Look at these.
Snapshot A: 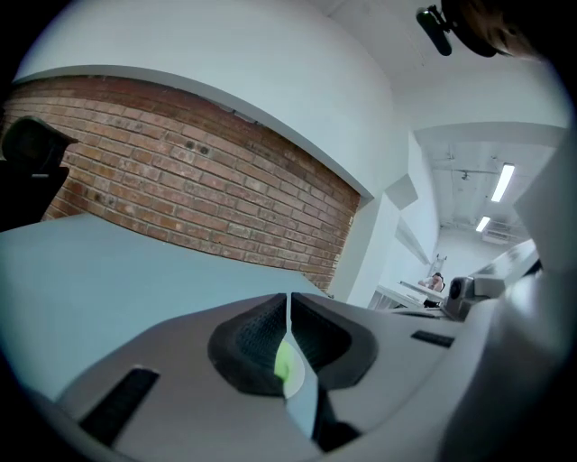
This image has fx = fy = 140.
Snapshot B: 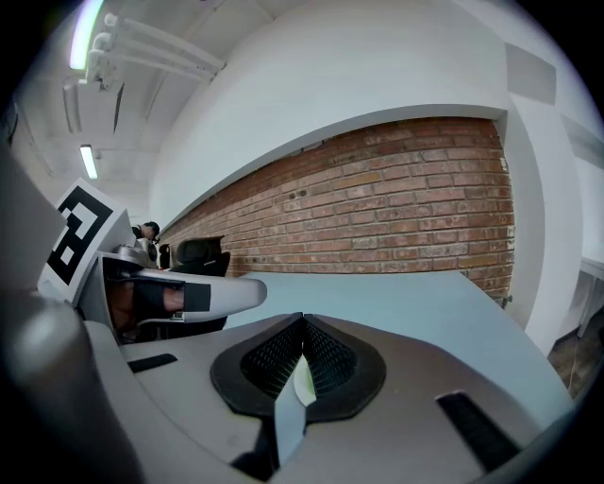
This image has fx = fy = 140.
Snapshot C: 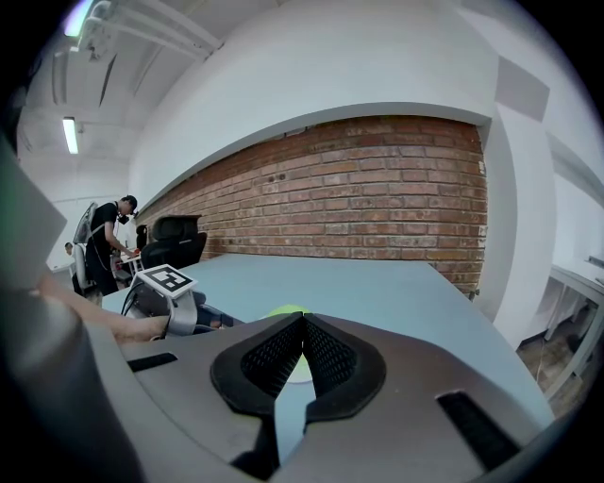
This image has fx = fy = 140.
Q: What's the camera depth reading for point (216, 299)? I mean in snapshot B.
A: 3.2 in
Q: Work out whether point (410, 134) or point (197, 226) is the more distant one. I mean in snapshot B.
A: point (197, 226)
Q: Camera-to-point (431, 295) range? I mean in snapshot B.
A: 13.5 in
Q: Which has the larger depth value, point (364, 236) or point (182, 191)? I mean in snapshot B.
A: point (182, 191)
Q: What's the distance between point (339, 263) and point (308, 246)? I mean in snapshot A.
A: 13.4 in
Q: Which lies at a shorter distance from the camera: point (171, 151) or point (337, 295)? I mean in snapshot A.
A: point (171, 151)
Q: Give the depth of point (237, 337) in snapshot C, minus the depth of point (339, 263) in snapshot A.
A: -36.0 in
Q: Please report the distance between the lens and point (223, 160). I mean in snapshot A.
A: 21.1 in
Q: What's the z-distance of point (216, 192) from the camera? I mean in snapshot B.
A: 40.4 in
